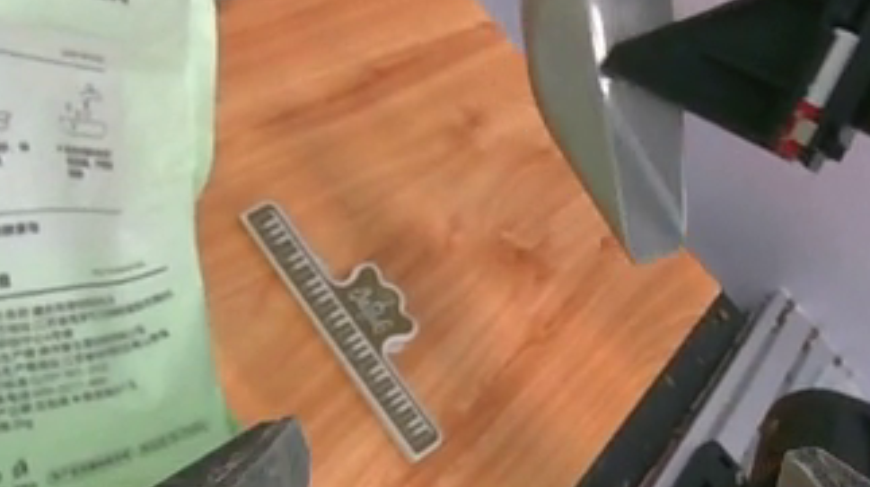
Relative to my fingers, the scoop at pixel (639, 173) is on my right.
The fingertips would come level with the scoop at pixel (639, 173) after a forward move of 24.3 centimeters.
